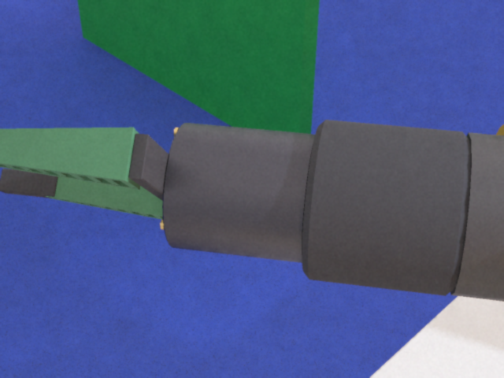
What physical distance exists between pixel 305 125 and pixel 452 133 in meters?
1.425

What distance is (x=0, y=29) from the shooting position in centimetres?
230.5

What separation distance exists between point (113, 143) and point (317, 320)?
1199 mm

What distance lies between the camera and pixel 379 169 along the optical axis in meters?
0.334

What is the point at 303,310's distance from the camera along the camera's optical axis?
1.498 m

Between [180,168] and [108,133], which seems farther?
[180,168]

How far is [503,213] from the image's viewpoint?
323mm

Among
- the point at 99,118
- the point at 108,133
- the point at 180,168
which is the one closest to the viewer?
the point at 108,133

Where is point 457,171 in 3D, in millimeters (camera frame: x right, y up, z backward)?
(84, 7, -330)

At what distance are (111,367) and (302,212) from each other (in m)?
1.127

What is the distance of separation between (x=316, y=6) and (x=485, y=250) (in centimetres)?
132.8

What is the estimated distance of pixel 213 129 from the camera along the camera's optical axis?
0.366 meters

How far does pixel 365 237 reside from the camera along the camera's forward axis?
13.12 inches

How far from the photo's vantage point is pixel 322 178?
335 millimetres

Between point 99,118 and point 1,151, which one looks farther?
point 99,118

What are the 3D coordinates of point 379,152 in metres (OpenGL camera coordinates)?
(0.054, 0.015, -0.338)

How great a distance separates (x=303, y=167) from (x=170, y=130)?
5.273 feet

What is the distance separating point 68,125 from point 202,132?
164.3 cm

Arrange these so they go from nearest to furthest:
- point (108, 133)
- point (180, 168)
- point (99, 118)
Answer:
point (108, 133) < point (180, 168) < point (99, 118)

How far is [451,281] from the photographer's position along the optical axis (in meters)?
0.339

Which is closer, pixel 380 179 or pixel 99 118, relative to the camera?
pixel 380 179

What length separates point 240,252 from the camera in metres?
0.364

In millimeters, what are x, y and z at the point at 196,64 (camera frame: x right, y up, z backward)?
(-133, 298, -1925)
